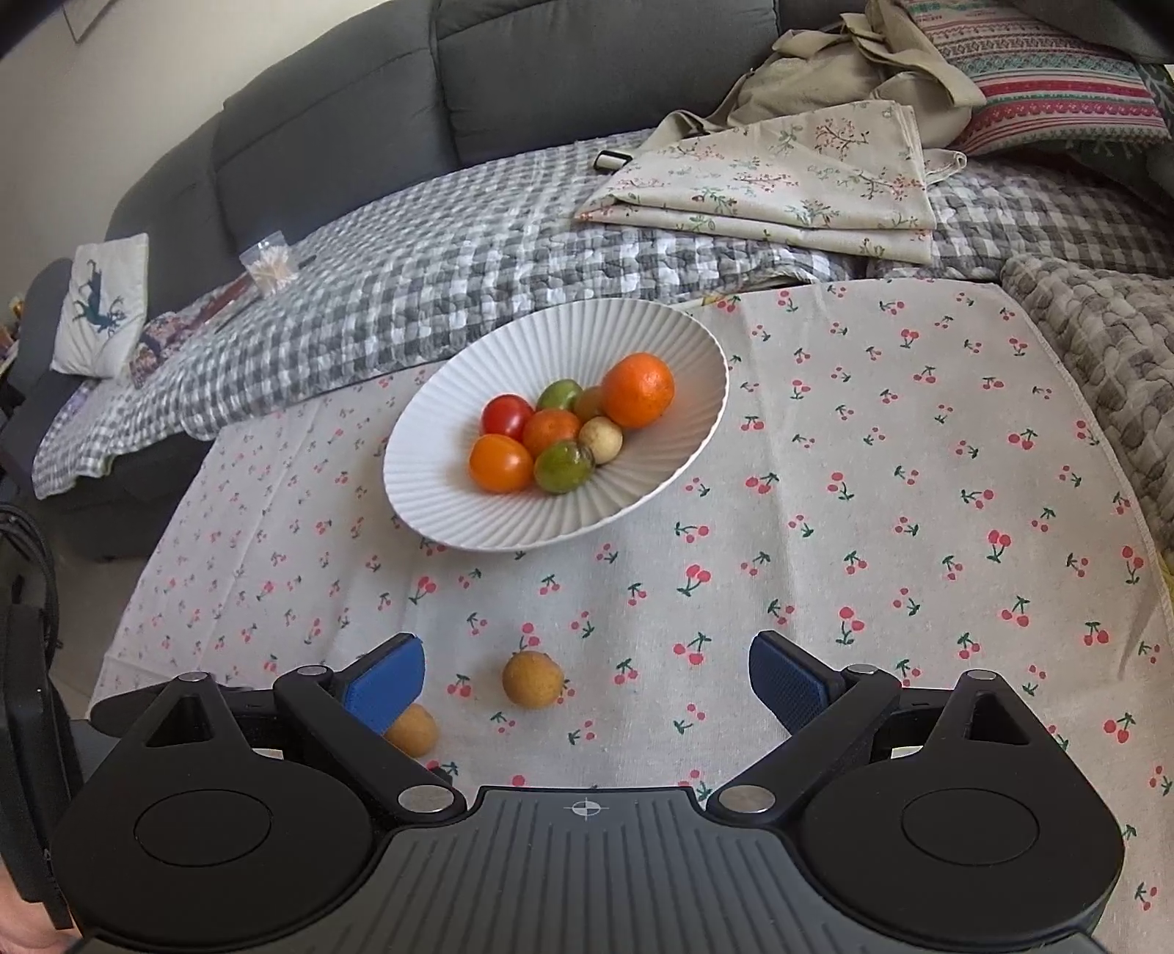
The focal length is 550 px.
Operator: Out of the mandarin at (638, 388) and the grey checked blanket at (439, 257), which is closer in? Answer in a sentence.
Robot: Between the mandarin at (638, 388) and the grey checked blanket at (439, 257), the one that comes first in depth is the mandarin.
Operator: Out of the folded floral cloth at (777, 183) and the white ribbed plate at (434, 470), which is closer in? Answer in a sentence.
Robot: Between the folded floral cloth at (777, 183) and the white ribbed plate at (434, 470), the one that comes first in depth is the white ribbed plate.
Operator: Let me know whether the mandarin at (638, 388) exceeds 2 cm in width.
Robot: yep
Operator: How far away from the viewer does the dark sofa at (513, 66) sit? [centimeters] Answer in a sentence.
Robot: The camera sees the dark sofa at (513, 66) at a depth of 66.4 cm.
